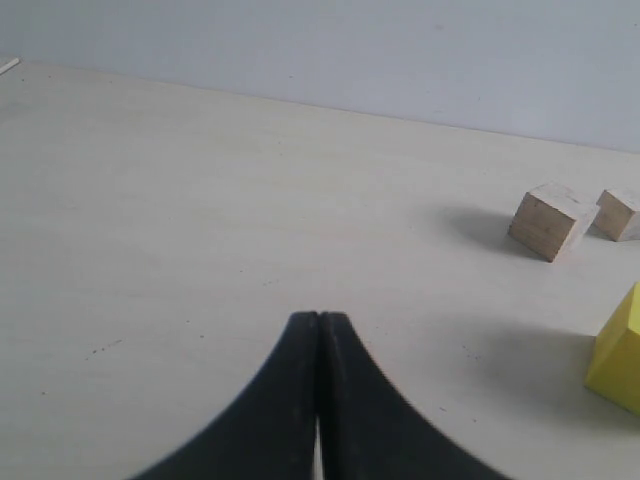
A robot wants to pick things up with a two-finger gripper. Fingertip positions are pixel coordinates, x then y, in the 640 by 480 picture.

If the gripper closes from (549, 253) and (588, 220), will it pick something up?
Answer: Yes

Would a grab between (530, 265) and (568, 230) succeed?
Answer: No

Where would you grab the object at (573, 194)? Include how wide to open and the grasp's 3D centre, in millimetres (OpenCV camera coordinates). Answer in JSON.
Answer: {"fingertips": [[518, 202], [566, 254]], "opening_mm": 80, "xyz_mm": [210, 9, 468]}

